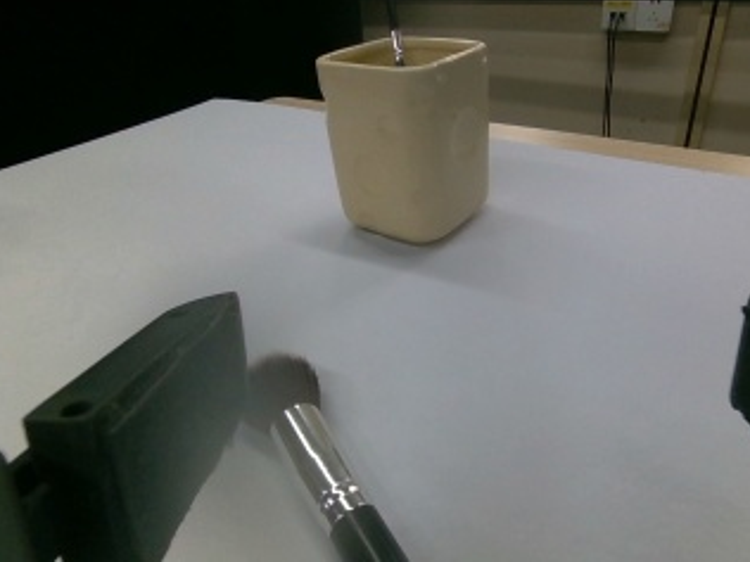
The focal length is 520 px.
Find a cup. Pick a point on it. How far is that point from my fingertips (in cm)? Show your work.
Where the fingertips would meet: pixel (483, 306), depth ≈ 11.2 cm
Cup: pixel (407, 112), depth ≈ 27.3 cm
Ahead = object depth - fingertip depth = 27.3 - 11.2 = 16.1 cm
Right of the fingertips ≈ -2.8 cm
Down from the fingertips ≈ -9.3 cm
Distance = √(ahead² + right² + down²) = √(16.1² + (-2.8)² + (-9.3)²) = 18.8 cm
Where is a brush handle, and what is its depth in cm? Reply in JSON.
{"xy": [357, 532], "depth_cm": 15.6}
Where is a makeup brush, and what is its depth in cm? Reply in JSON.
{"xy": [285, 392], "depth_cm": 20.3}
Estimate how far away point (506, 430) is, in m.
0.205
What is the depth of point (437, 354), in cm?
24.3
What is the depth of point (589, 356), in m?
0.236
